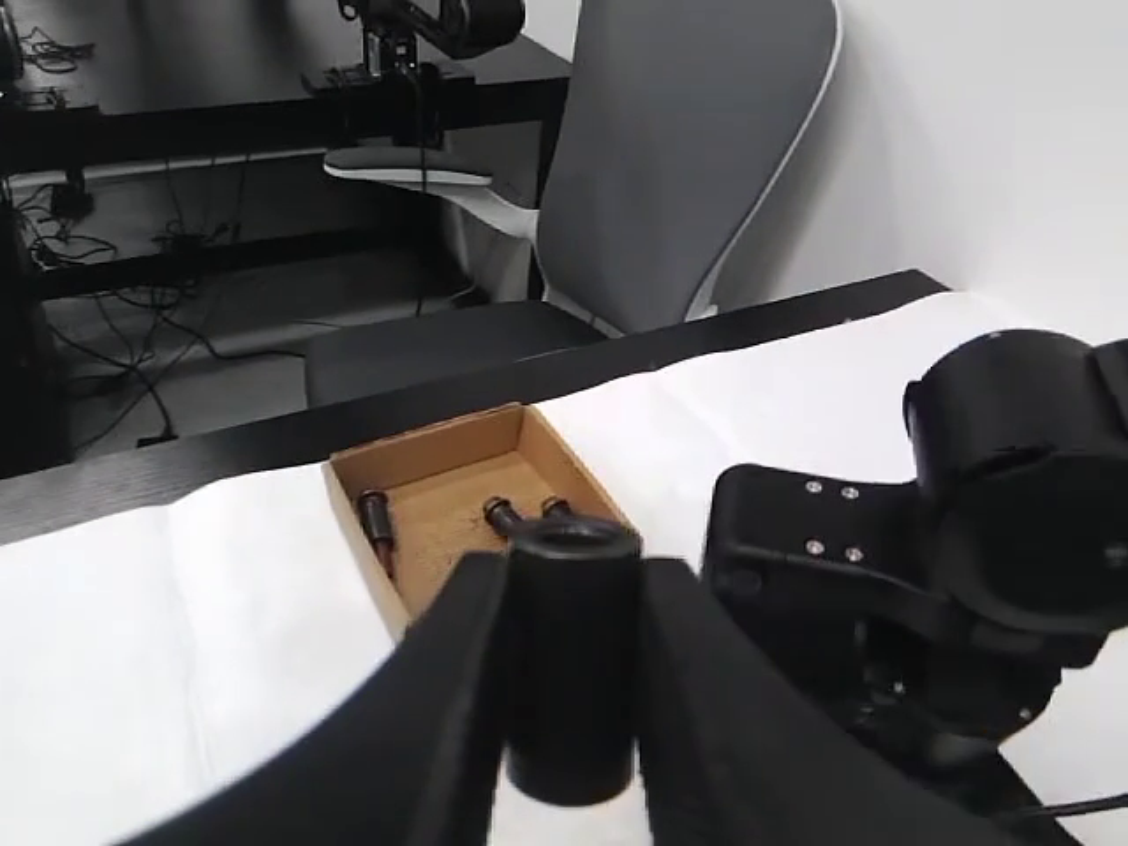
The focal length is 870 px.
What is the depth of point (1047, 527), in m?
0.239
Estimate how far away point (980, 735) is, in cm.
30.2
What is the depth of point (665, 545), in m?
0.590
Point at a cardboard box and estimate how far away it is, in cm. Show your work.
Pixel: (436, 471)
Edges: (354, 552), (568, 447)
Size in pixels = sqrt((568 - 354)^2 + (552 - 447)^2) = 238 px
Actual size: about 16.0 cm
Distance from the camera = focal length * actual size / size in pixels = 870 * 16.0 / 238 = 58.5 cm
